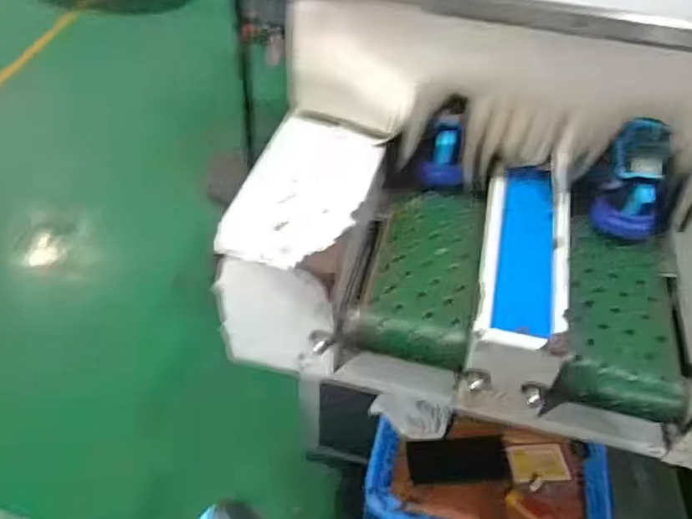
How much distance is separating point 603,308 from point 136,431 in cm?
150.1

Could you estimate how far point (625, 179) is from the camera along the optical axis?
78.9cm

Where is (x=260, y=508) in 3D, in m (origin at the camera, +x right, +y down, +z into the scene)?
(-0.267, 0.778, 1.840)

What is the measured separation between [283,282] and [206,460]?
1377mm

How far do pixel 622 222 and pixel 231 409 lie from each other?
140.9 cm

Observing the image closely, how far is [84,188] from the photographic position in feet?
6.435

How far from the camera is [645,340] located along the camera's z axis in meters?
0.704

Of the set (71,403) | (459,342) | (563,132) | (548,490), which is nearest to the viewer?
(459,342)

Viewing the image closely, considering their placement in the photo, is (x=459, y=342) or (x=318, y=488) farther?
(x=318, y=488)

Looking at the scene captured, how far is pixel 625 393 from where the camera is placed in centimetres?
68.3

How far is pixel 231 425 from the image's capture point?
73.86 inches

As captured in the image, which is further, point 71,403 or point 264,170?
point 71,403

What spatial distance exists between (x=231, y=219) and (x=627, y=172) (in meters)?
0.528

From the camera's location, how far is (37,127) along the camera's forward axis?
1.854 meters

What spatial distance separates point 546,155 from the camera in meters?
0.818

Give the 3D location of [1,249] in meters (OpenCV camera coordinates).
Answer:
(-1.093, -0.033, 1.867)

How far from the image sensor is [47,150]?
6.192 feet

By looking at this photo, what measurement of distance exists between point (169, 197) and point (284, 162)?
1.284 meters

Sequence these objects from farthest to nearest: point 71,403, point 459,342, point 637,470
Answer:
1. point 71,403
2. point 637,470
3. point 459,342

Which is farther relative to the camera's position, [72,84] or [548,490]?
[72,84]

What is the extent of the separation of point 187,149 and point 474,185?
1333mm

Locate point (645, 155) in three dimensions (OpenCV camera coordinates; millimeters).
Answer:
(399, -139, 784)

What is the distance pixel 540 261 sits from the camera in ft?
2.487
